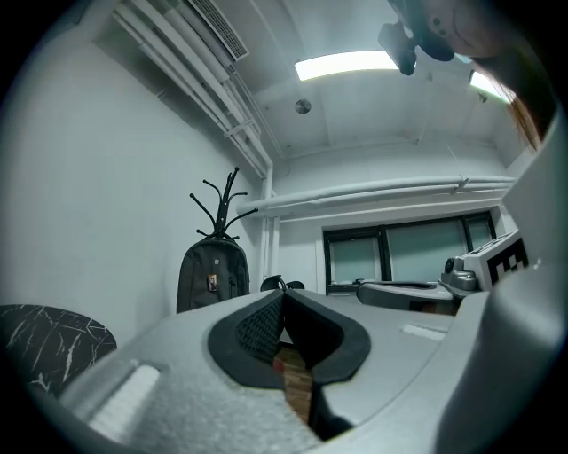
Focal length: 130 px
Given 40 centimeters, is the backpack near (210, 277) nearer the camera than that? No
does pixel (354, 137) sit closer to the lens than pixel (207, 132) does No
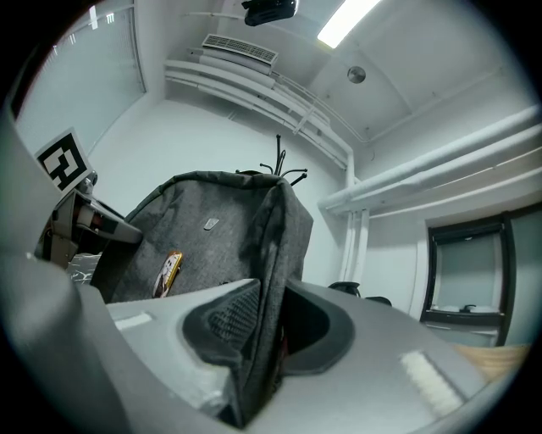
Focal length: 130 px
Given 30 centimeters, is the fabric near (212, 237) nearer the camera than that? Yes
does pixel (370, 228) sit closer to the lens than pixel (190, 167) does No
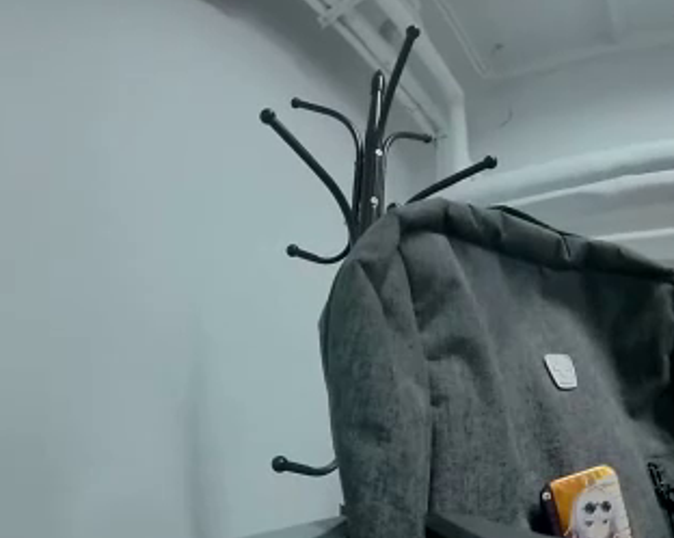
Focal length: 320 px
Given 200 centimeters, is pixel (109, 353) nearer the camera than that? Yes
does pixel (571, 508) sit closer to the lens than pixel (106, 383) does Yes
